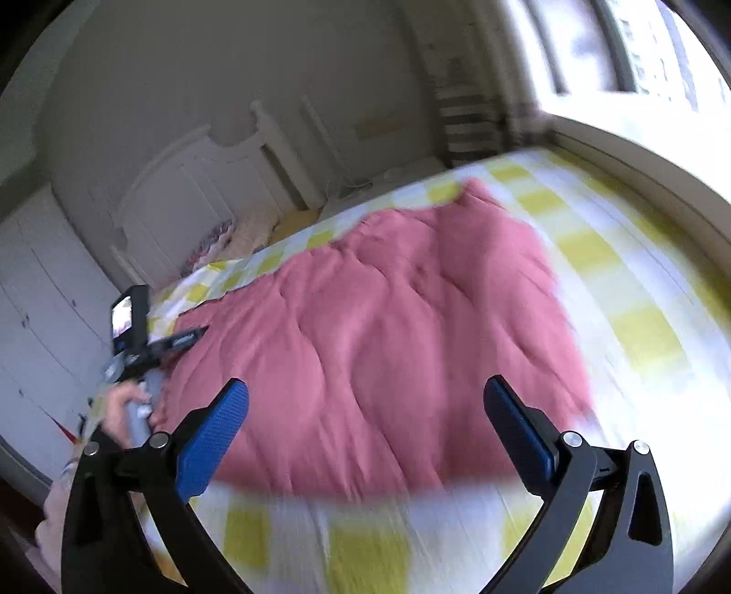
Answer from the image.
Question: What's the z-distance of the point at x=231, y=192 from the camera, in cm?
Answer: 117.5 cm

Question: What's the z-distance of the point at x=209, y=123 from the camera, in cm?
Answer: 94.2 cm

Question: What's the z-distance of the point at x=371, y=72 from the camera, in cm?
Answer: 82.3 cm

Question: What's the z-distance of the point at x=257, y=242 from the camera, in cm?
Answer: 109.3 cm

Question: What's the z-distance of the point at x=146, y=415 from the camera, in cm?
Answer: 23.7 cm

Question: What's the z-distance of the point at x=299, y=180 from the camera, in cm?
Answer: 113.2 cm

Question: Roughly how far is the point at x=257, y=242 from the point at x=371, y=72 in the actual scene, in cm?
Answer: 83.1 cm

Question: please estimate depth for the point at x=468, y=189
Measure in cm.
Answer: 26.9 cm

